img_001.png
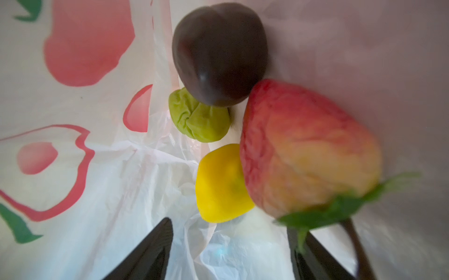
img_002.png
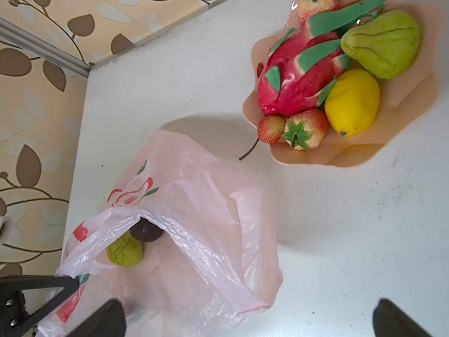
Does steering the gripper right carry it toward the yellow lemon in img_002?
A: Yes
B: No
A
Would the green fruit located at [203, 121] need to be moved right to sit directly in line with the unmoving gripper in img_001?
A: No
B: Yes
B
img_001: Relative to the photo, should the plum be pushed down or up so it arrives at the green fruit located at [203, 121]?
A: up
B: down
B
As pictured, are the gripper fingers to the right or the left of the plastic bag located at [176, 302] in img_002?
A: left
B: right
B
